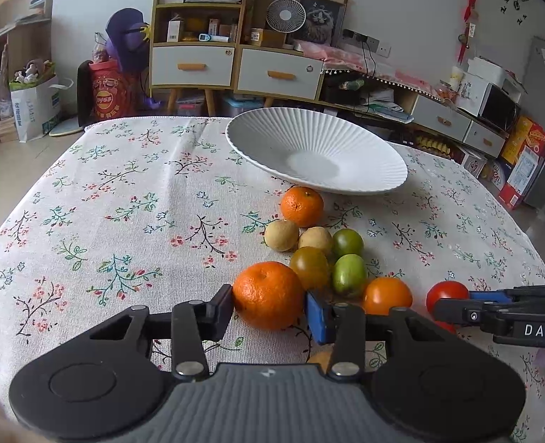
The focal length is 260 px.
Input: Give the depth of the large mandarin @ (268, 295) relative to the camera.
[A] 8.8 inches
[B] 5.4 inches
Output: [B]
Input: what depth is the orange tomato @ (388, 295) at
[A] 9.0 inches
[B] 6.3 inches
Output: [B]
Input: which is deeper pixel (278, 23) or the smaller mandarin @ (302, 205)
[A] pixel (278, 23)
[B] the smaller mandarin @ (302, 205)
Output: [A]
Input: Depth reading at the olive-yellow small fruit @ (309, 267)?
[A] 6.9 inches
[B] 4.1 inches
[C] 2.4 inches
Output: [A]
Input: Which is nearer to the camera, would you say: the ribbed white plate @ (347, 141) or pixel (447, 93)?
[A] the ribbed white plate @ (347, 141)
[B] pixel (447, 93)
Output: [A]
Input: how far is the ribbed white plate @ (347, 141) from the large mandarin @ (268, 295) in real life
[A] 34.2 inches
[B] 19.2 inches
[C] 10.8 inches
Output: [C]
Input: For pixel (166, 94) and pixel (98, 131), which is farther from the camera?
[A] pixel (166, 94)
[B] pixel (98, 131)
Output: [A]
